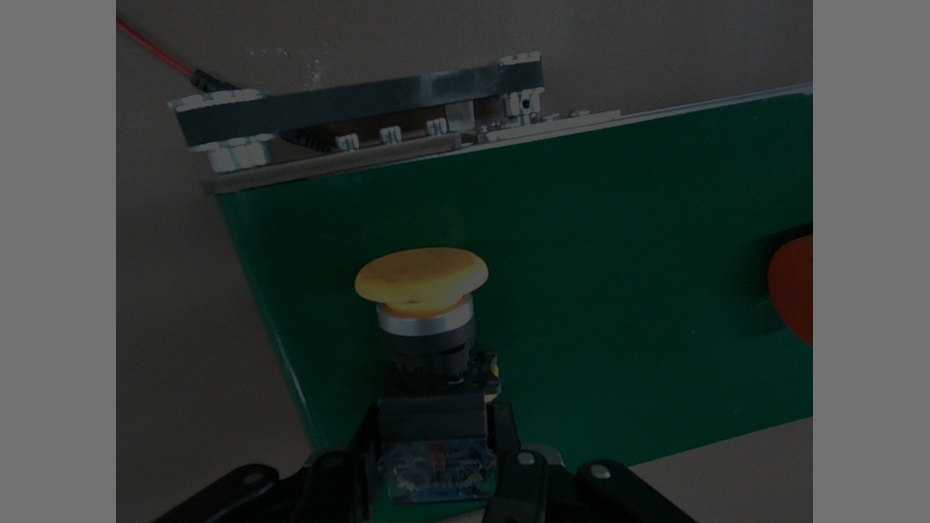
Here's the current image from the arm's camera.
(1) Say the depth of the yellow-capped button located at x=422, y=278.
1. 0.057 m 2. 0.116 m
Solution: 2
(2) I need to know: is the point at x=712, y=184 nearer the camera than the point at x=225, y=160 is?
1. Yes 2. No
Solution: 2
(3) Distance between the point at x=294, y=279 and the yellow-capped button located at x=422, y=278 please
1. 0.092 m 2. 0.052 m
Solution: 2
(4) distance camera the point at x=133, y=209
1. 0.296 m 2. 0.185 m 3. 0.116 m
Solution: 2
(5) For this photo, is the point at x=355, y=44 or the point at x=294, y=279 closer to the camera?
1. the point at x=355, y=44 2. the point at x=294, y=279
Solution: 2
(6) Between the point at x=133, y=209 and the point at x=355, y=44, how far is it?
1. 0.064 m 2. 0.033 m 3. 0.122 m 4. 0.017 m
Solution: 3
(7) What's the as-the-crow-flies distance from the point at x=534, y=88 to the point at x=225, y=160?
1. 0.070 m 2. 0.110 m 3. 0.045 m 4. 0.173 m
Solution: 2
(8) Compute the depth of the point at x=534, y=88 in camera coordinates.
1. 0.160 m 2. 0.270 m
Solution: 1
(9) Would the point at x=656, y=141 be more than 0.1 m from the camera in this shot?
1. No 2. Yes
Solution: 2
